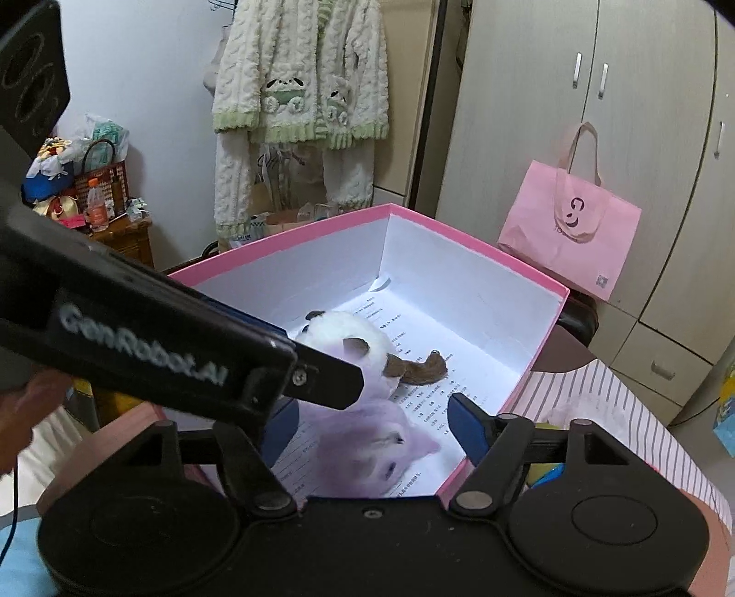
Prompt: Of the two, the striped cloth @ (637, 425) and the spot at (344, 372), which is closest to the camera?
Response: the spot at (344, 372)

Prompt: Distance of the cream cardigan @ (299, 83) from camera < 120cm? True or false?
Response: true

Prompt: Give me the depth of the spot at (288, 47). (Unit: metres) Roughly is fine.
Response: 0.67m

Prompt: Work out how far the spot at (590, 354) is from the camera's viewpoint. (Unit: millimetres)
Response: 387mm

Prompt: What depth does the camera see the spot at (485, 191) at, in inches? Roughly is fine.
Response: 35in

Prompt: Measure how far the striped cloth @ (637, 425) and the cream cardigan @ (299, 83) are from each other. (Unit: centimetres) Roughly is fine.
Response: 103cm

